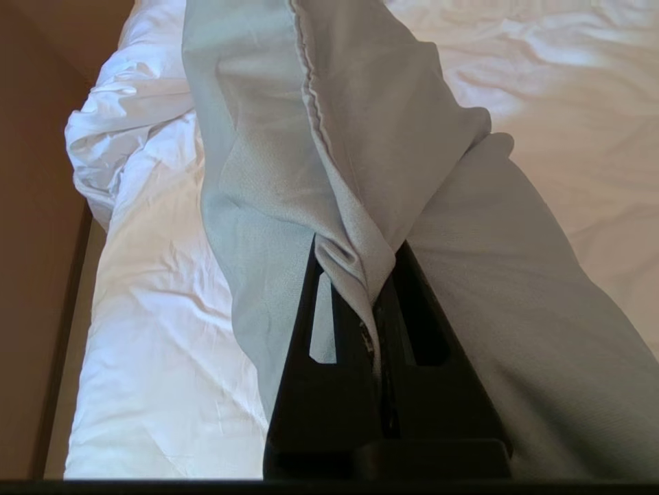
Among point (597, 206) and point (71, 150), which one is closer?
point (597, 206)

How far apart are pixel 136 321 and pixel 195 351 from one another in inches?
5.60

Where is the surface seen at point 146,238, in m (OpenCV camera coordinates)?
(-0.335, -0.017, 0.798)

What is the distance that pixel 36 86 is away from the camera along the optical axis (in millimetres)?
1876

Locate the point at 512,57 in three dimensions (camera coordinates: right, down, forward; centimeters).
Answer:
(29.1, -30.2, 69.5)

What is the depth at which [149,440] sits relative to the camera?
1.924 ft

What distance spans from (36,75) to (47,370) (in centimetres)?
128.9

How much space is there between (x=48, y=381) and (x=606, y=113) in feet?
5.607

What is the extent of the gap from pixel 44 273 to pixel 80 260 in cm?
19.2

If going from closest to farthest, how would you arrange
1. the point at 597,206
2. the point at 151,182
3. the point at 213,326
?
the point at 597,206
the point at 213,326
the point at 151,182

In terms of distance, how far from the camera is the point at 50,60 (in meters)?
2.014

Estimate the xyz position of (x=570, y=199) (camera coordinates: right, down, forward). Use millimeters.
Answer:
(295, -59, 536)

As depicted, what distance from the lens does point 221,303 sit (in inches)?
25.70

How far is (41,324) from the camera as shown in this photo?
59.53 inches

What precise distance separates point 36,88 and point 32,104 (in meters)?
0.107

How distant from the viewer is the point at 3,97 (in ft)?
5.564

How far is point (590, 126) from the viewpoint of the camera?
0.579m

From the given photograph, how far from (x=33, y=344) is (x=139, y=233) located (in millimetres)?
976

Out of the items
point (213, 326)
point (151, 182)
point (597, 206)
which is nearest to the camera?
point (597, 206)

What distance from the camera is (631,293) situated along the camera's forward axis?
18.14 inches

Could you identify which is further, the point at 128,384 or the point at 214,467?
the point at 128,384

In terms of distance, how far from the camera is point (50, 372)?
147.7 centimetres
